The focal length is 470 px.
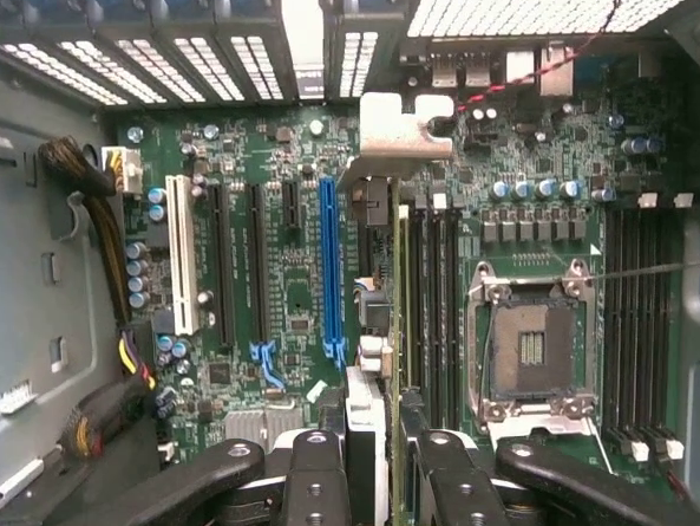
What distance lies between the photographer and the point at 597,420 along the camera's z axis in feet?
0.918

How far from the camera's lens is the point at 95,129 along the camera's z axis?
0.243 m

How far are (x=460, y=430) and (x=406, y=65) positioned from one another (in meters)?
0.206

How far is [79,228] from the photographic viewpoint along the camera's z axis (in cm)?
21.6

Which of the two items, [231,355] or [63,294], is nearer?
[63,294]

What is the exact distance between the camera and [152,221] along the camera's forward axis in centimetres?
25.4

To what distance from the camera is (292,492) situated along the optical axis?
0.083m

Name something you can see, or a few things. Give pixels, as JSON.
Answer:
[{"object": "gpu", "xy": [383, 329]}]

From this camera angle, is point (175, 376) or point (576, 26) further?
point (175, 376)

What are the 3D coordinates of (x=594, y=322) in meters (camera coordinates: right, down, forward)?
(0.144, 0.035, 0.274)

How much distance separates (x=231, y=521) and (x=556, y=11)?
8.80 inches

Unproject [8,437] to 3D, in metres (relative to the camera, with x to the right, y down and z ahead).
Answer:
(-0.128, 0.066, 0.171)

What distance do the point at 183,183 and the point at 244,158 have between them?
0.036 metres

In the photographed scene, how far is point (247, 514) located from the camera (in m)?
0.093

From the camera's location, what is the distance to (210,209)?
250 millimetres

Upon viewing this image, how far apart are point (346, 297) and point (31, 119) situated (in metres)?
0.171

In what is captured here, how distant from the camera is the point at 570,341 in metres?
0.273

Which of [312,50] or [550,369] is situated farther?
[550,369]
